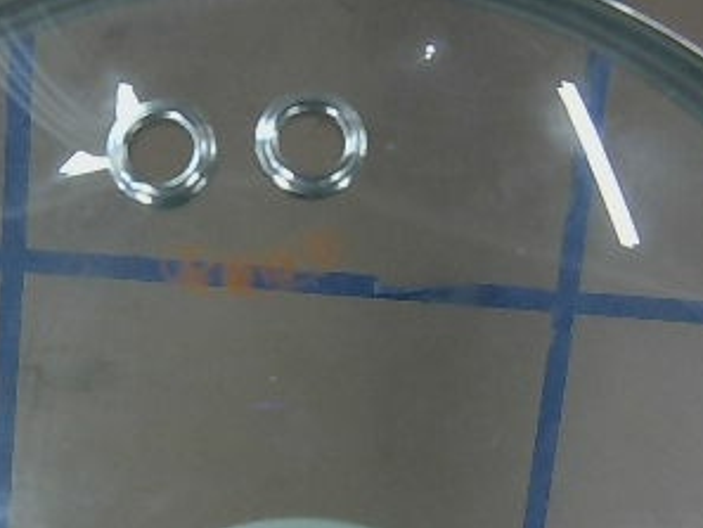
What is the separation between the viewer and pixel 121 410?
17.09 inches

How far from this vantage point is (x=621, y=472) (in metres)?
0.476

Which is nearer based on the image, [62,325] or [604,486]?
[62,325]

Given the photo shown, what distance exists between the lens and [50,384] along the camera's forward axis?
427 mm

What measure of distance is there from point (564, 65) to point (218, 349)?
28.0cm

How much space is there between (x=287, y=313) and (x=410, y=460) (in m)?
0.084

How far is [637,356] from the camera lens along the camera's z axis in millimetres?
468

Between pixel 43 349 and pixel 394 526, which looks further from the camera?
pixel 394 526

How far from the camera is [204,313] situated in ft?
1.497

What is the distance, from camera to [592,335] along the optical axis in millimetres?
470

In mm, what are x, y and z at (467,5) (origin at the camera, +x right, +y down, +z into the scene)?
(19, -42, 186)

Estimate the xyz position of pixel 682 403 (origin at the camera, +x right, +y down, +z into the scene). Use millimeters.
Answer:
(136, 58, 468)

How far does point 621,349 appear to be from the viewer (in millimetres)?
469

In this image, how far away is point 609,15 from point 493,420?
315 millimetres

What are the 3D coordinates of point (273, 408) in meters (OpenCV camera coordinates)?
(-0.032, 0.060, 0.451)

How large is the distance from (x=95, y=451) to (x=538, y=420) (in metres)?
0.189

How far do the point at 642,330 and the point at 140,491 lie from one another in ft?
0.710

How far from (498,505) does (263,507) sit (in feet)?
0.358

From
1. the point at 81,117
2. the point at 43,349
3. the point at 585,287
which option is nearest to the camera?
the point at 81,117

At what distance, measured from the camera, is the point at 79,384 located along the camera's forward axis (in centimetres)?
42.9

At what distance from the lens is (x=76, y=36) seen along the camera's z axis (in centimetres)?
17.9

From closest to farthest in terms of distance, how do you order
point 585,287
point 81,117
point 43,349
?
point 81,117
point 43,349
point 585,287

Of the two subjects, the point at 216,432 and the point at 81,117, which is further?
the point at 216,432
